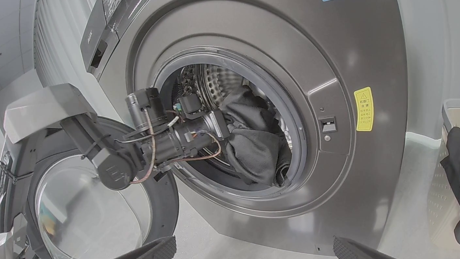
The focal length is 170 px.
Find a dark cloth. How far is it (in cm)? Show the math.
Location: (256, 147)
Edge pixels: (233, 90), (270, 185)
Size in the image = √((270 − 233)² + (185 − 90)²) = 102 px
Physical size ≈ 18.1 cm
Depth = focal length × physical size ÷ size in the image = 170 × 18.1 ÷ 102 = 30.2 cm
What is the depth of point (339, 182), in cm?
25.6
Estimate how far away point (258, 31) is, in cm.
16.5
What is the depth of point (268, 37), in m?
0.166
